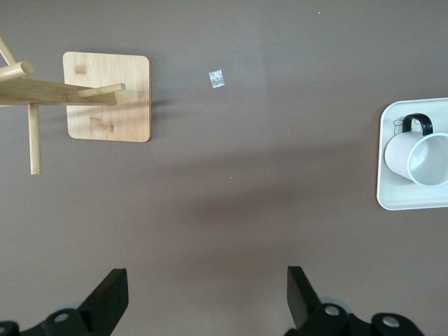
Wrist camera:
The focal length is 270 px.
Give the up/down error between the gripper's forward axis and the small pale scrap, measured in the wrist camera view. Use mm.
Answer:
204 mm up
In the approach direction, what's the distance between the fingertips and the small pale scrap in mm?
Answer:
about 362 mm
